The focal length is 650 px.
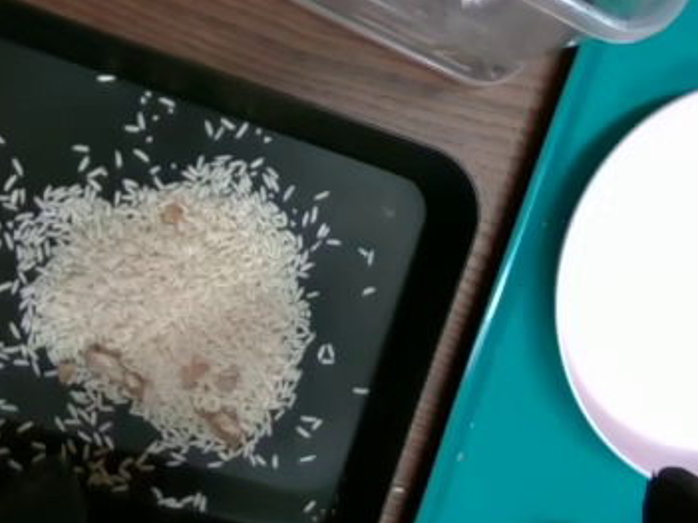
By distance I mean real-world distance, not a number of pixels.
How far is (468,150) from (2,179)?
0.625ft

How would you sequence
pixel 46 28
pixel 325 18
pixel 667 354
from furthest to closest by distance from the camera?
pixel 667 354
pixel 325 18
pixel 46 28

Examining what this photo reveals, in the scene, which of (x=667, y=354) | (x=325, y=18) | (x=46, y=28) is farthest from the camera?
(x=667, y=354)

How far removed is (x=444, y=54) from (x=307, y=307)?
0.121 metres

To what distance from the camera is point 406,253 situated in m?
0.280

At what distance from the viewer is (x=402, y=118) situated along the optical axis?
27.7cm

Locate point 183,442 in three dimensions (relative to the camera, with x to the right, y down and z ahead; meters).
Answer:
(-0.070, 0.076, 0.274)

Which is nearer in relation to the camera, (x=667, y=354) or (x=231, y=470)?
(x=231, y=470)

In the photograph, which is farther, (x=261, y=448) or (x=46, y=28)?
(x=261, y=448)

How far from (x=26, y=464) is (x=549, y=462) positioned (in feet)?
0.749

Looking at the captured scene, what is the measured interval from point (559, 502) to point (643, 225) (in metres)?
0.135

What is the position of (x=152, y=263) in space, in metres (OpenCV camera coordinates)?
(-0.080, 0.001, 0.265)

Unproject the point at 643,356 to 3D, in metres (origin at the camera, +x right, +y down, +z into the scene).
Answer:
(0.137, 0.044, 0.295)

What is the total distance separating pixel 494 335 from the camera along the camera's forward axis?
28.6cm

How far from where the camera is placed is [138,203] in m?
0.263

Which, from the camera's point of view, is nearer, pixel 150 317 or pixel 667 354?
pixel 150 317

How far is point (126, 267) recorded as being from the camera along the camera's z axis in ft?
0.864

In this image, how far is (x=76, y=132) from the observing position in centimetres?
25.8

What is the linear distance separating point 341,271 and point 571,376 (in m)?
0.112

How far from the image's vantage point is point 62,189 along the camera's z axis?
25.9cm

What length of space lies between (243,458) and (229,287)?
2.93 inches

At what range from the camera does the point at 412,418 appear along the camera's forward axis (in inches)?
10.47

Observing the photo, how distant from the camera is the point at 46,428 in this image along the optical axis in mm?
266
